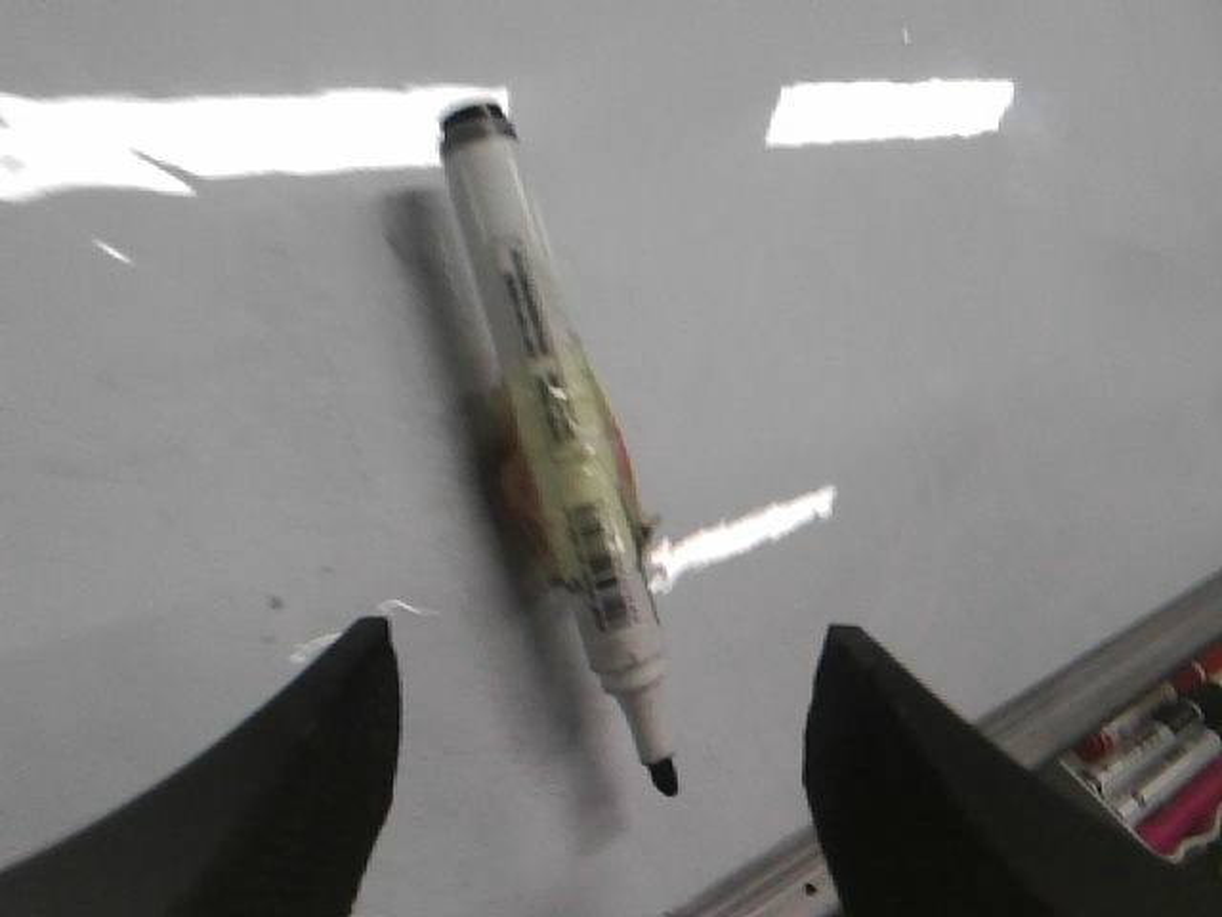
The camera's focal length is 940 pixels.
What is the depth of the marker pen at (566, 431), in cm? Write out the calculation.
Real span ≈ 13.7 cm
Endpoints: (484, 104), (657, 787)
Span in the image = √((657 - 484)² + (787 - 104)²) = 705 px
Distance = focal length · real span / span in the image = 940 · 13.7 / 705 = 18.3 cm
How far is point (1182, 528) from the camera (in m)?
0.321
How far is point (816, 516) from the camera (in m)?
0.228
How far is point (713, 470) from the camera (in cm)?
21.4
